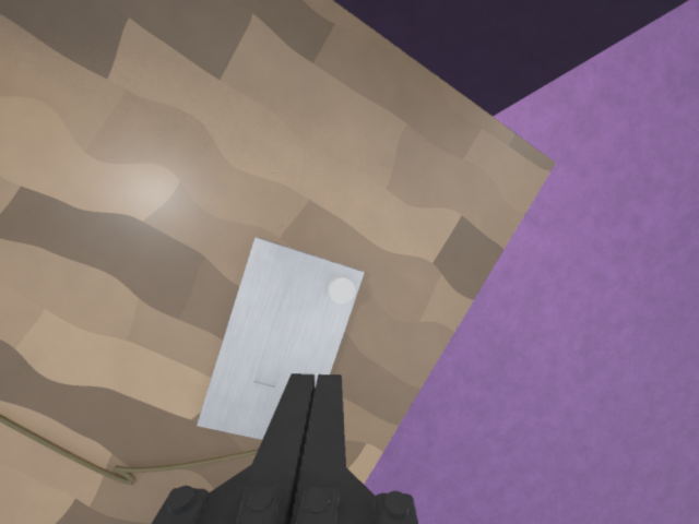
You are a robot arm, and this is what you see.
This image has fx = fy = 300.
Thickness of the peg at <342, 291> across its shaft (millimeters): 26
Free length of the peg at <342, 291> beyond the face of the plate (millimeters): 16
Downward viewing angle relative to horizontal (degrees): 80
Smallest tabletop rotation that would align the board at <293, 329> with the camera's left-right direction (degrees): 71
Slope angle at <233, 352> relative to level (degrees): 0
